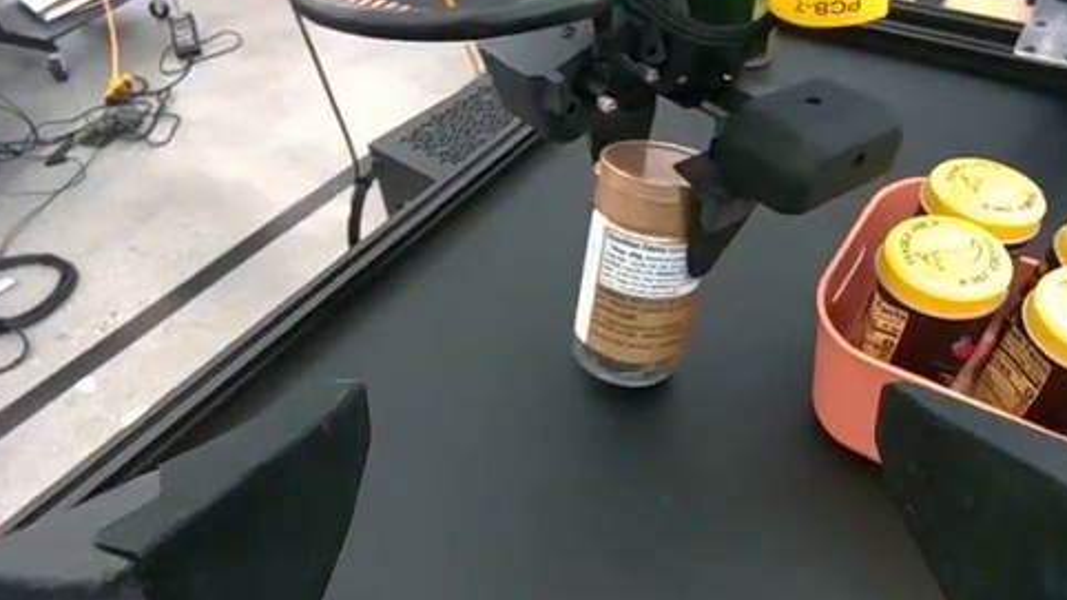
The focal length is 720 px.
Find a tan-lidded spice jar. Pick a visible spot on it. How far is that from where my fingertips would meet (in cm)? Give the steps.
Where the fingertips would meet: pixel (621, 425), depth ≈ 11.0 cm
Tan-lidded spice jar: pixel (638, 293), depth ≈ 33.5 cm
Ahead = object depth − fingertip depth = 33.5 − 11.0 = 22.5 cm
Right of the fingertips ≈ 2.9 cm
Down from the fingertips ≈ -2.2 cm
Straight-line distance = √(ahead² + right² + down²) = √(22.5² + 2.9² + (-2.2)²) = 22.8 cm
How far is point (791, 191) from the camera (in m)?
0.240
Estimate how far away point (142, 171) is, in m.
2.067
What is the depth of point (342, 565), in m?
0.323
